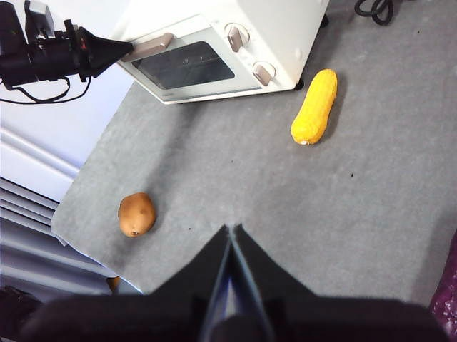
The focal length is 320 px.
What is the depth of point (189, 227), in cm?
54.0
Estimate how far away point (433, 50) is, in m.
0.428
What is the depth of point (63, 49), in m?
0.472
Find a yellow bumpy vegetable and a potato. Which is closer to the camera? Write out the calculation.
Yellow bumpy vegetable: pixel (308, 126), depth: about 44.3 cm
Potato: pixel (137, 211), depth: about 56.8 cm
Comparison: 44.3 < 56.8
Closer to the camera: yellow bumpy vegetable
